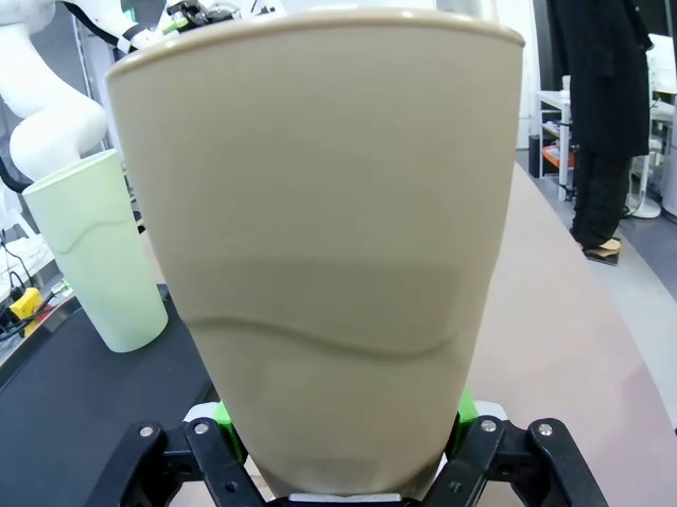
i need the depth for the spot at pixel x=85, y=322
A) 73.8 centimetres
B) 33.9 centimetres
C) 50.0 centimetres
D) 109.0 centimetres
B) 33.9 centimetres
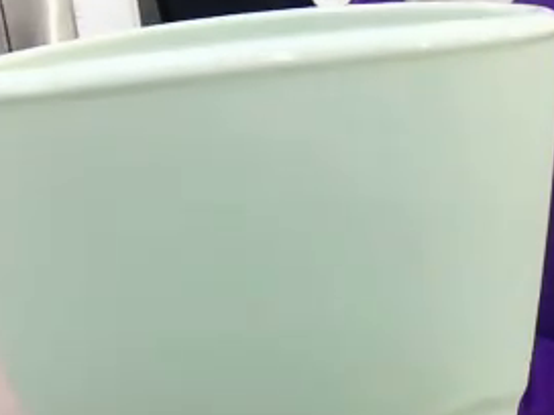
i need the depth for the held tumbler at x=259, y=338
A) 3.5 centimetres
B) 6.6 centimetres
B) 6.6 centimetres
